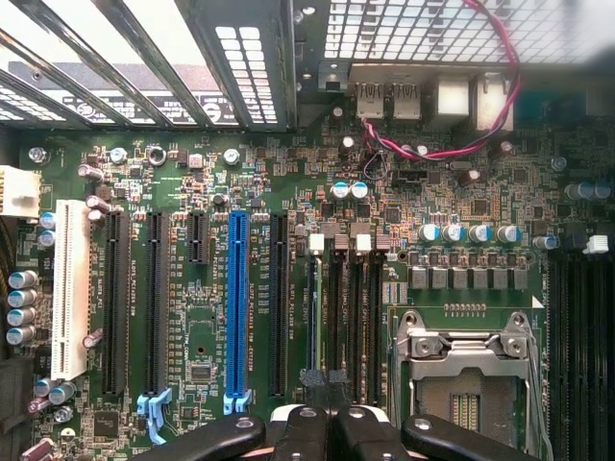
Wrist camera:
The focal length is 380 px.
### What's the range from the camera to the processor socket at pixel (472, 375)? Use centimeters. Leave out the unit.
19

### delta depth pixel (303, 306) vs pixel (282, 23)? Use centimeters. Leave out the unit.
9

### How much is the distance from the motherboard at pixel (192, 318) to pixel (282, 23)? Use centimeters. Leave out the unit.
15

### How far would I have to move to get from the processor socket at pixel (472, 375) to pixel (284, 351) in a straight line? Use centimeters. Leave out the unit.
10

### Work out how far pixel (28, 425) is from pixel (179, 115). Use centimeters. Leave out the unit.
17

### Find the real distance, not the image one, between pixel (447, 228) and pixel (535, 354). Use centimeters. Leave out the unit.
8

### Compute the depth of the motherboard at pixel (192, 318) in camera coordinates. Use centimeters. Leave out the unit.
19

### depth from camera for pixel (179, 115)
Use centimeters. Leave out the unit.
18

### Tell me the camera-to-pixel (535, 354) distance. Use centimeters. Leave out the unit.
19

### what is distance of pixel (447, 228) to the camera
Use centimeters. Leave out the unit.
19

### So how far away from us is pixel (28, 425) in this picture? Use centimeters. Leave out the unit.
19

